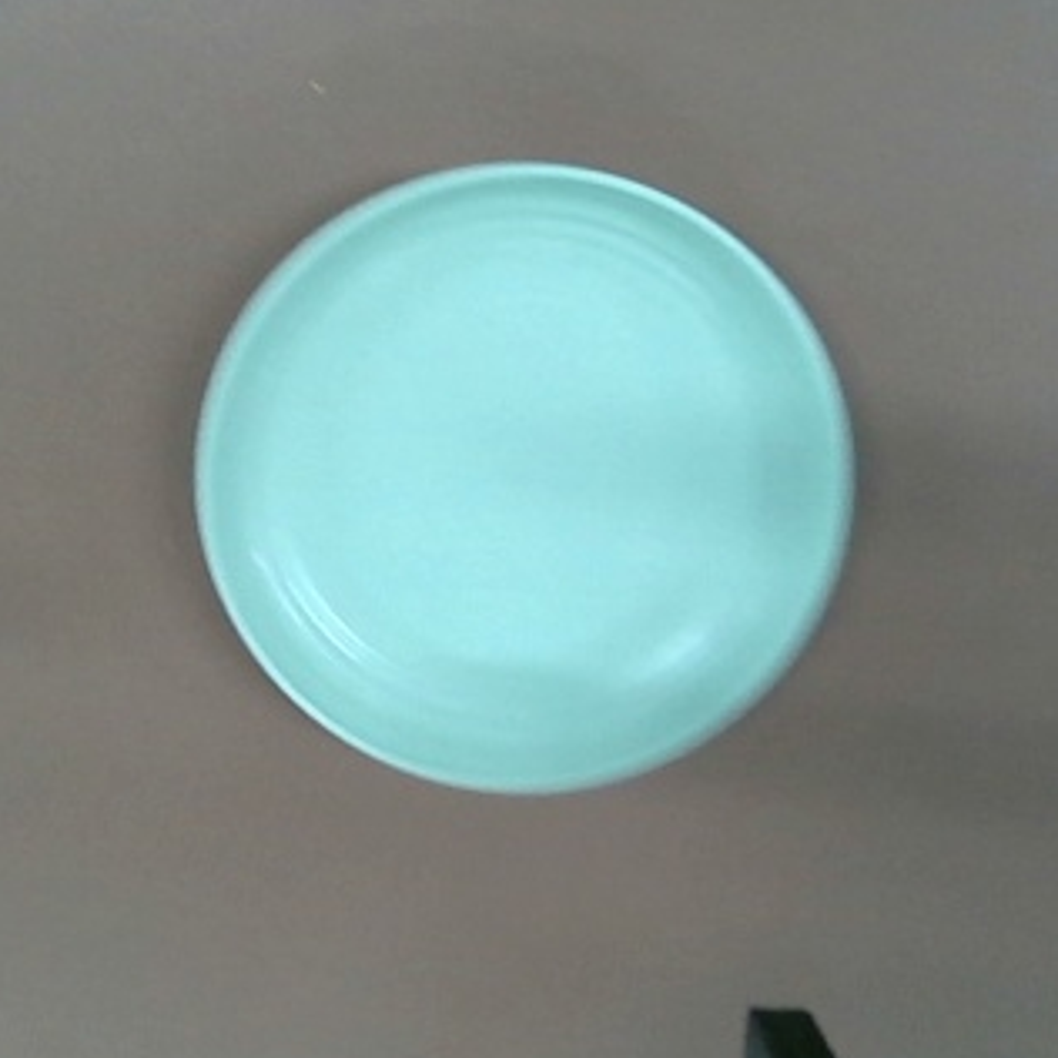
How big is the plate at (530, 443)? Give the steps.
True size ≈ 20.0 cm
Opposite edges: (195, 478), (852, 478)
Size in the image = 852 − 195 = 657 px
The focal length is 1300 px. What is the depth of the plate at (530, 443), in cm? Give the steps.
Distance from the camera = focal length × true size ÷ size in the image = 1300 × 20.0 ÷ 657 = 39.6 cm
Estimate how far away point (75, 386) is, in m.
0.416
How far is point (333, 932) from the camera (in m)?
0.480
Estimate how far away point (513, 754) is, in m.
0.437
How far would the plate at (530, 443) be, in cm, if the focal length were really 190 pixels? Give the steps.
Distance from the camera = focal length × true size ÷ size in the image = 190 × 20.0 ÷ 657 = 5.8 cm
